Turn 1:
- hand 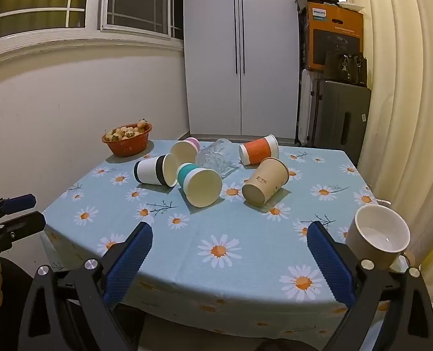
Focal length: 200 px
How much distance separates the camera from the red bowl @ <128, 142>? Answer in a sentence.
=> It's 56.8 centimeters away.
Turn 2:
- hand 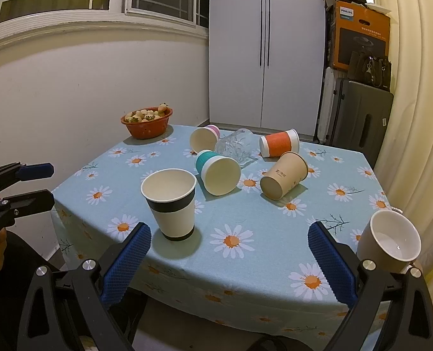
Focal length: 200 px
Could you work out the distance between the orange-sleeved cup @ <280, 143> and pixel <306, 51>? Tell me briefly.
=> Around 133.5 centimeters, point to point.
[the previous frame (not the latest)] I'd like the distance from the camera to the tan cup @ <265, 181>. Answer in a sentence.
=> That's 34.6 centimeters.
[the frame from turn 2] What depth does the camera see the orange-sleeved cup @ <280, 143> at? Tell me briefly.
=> Depth: 46.0 centimeters.
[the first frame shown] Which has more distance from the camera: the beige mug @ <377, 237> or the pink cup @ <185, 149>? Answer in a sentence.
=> The farther one is the pink cup.
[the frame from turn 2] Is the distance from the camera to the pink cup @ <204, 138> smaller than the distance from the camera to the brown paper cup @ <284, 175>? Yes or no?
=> no
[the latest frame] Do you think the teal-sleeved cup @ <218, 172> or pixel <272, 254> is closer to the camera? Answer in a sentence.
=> Pixel <272, 254> is nearer.
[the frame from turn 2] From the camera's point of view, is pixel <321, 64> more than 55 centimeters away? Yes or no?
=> yes
